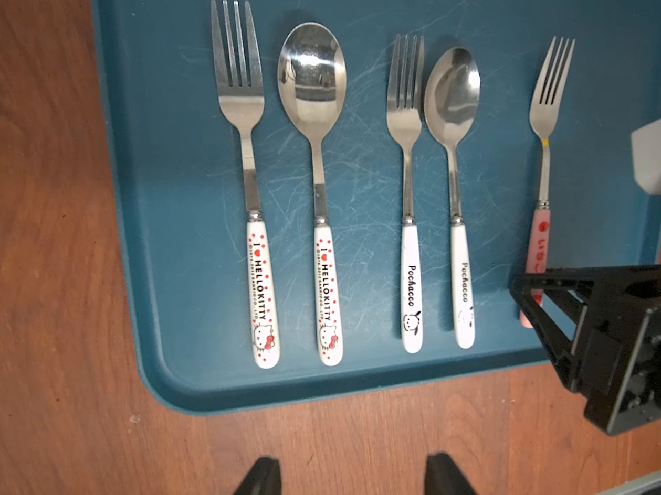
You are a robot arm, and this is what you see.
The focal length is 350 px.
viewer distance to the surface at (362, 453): 25.1 cm
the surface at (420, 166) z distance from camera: 22.2 cm
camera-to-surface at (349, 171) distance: 21.3 cm
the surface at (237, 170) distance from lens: 20.1 cm
